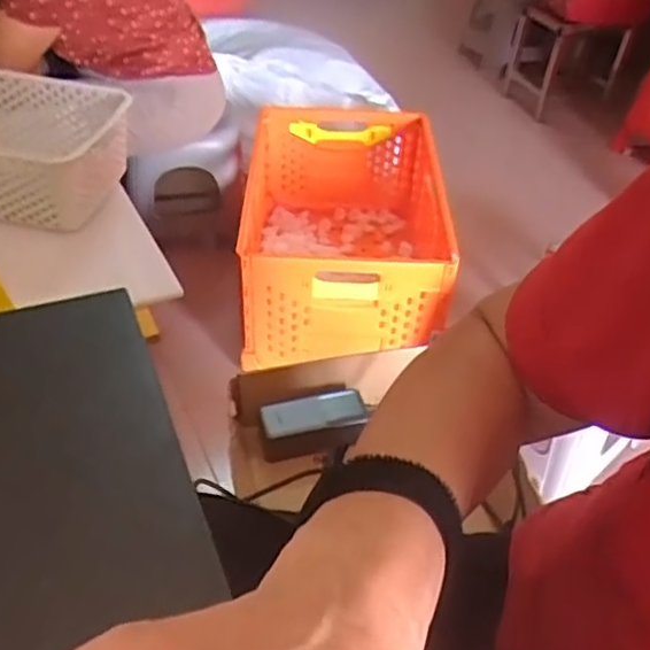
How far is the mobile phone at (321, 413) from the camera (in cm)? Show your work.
Edges: (261, 422), (365, 404)
Actual size across the view ≈ 12.9 cm
Size in pixels = sqrt((365 - 261)^2 + (422 - 404)^2) = 106 px
Focal length ≈ 710 px
Distance from the camera = focal length * actual size / size in pixels = 710 * 12.9 / 106 = 86.4 cm
